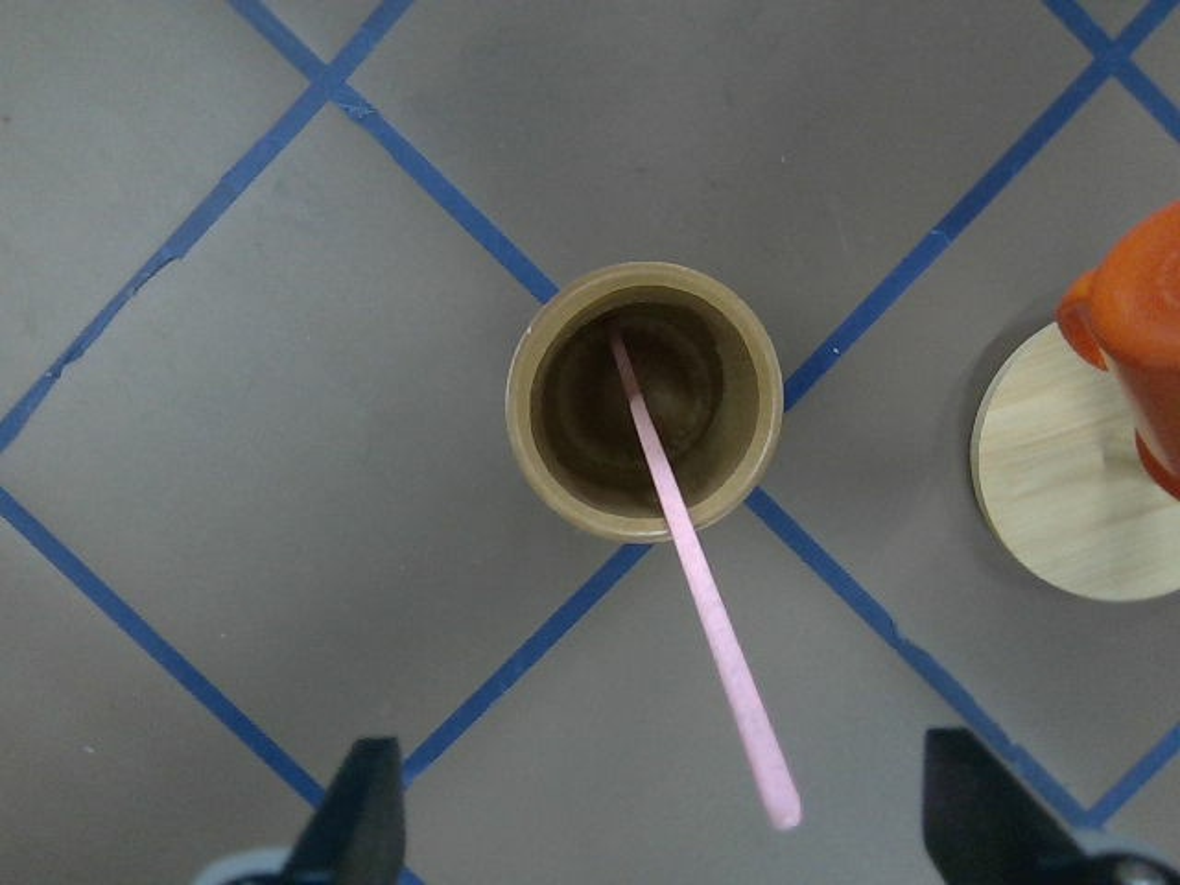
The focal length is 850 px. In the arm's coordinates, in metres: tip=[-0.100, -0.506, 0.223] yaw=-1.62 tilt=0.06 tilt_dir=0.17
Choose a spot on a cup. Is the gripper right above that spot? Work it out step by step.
Cup: at (1120, 312)
Spot straight below the gripper: (630, 558)
Gap right in the image ≈ 0.133 m
Gap up in the image ≈ 0.090 m
Image right, in the arm's axes = (cos(yaw), sin(yaw)) = (cos(-1.62), sin(-1.62)) = (-0.049, -0.999)
Image up, in the arm's axes = (-sin(yaw), cos(yaw)) = (0.999, -0.049)
Move = gap right * image right + gap up * image up = 0.133 * (-0.049, -0.999) + 0.090 * (0.999, -0.049) = (0.083, -0.137) m
New position = tip + move = (-0.100, -0.506) + (0.083, -0.137) = (-0.017, -0.643) m
Distance to move = sqrt(0.083^2 + (-0.137)^2) = 0.160 m
Lined up (within 0.02 m)? 0.160 >= 0.02, so no
